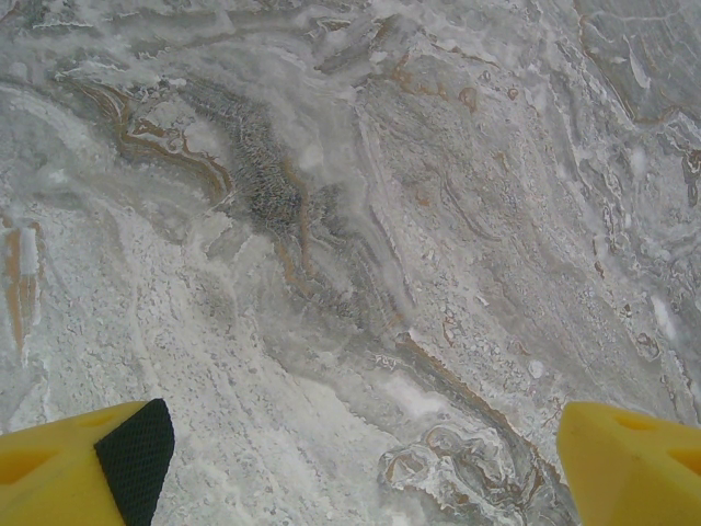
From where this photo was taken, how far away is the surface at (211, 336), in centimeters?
19.8 centimeters
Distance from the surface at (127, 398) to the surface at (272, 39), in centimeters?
18.9 centimeters
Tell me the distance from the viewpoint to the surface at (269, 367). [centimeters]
20.5 centimeters
